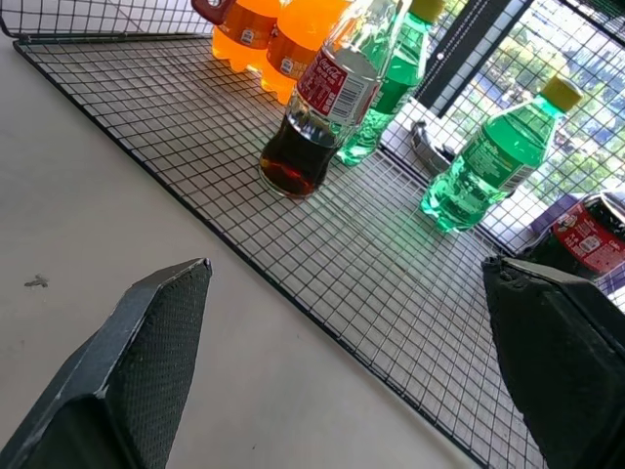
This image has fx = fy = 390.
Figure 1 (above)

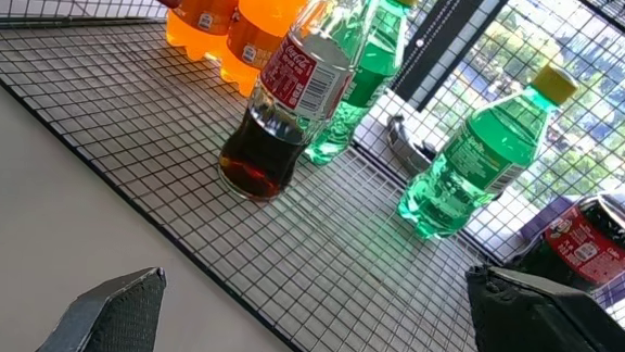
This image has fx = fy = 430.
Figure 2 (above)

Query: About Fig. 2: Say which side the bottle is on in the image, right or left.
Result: Right.
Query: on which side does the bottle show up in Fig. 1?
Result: Right.
